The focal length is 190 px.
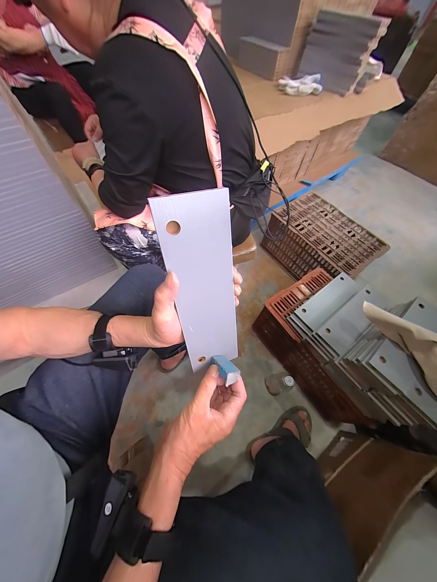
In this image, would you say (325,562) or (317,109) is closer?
(325,562)

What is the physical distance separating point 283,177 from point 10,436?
1.321 m

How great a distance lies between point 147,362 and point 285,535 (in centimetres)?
65.0

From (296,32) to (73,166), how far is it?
1.275 m

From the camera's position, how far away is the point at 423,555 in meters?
0.376

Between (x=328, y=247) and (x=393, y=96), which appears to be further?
(x=393, y=96)

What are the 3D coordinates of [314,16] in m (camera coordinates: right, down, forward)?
(0.387, -1.105, 0.782)

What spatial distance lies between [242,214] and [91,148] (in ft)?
1.661

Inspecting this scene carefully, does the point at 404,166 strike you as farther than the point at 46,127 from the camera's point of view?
Yes

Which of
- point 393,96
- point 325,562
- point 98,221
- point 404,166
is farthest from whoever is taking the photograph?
point 404,166

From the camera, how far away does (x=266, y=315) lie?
723 mm

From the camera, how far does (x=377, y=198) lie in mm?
1294

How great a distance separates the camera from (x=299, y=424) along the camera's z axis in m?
0.676

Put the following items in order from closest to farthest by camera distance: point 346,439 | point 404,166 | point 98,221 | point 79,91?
point 98,221 → point 346,439 → point 79,91 → point 404,166

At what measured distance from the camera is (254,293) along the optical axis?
0.955 m

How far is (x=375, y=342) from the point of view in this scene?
0.472 m

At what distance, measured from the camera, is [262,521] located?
25.9 cm

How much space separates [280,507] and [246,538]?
57 mm

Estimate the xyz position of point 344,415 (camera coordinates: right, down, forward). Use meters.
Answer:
(0.402, 0.397, 0.621)

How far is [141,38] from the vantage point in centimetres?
32.1

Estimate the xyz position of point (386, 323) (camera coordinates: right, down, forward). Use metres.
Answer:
(0.380, 0.073, 0.441)

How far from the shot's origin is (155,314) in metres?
0.231

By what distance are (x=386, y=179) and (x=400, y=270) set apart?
0.849 metres
